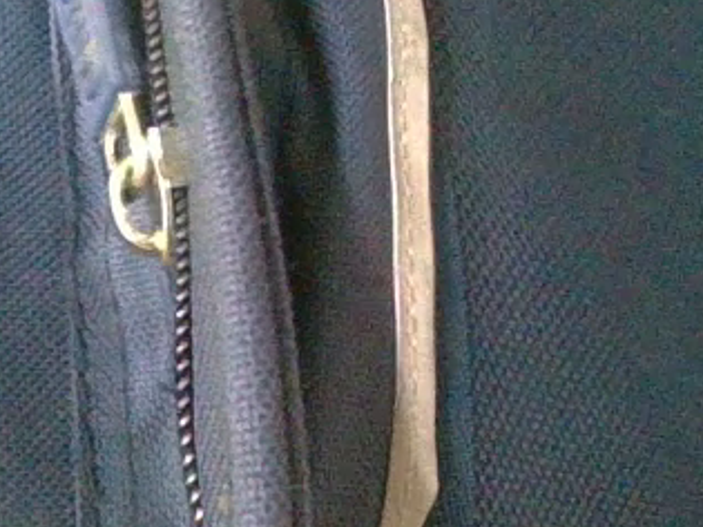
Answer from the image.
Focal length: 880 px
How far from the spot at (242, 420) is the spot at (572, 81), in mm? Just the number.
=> 100
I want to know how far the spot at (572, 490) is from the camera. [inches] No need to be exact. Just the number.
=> 5
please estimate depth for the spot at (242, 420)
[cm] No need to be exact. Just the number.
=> 7
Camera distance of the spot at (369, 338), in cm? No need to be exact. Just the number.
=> 11
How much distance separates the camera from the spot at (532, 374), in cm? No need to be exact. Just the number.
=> 12
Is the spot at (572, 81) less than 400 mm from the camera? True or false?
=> true
